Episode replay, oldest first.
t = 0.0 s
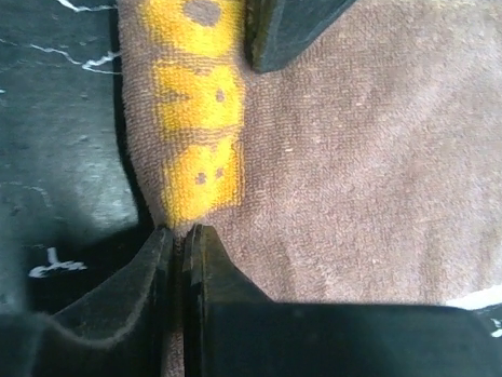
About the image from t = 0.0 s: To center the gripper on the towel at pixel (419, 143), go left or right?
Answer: right
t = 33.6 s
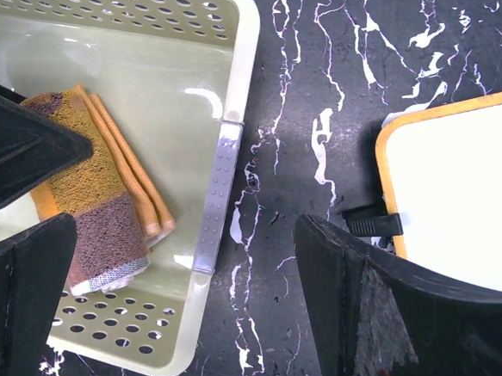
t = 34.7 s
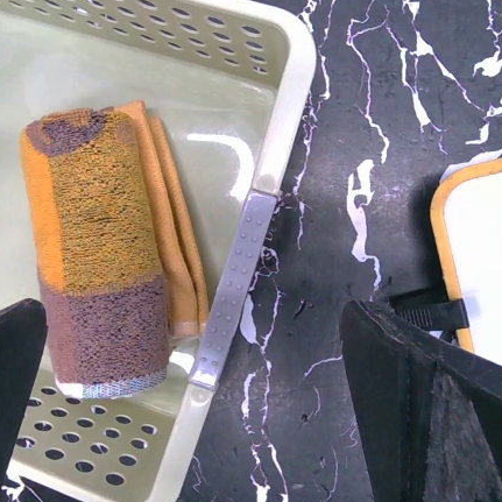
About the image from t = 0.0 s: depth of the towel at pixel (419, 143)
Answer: around 18.8 centimetres
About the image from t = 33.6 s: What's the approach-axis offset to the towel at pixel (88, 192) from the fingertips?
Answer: around 6.3 centimetres
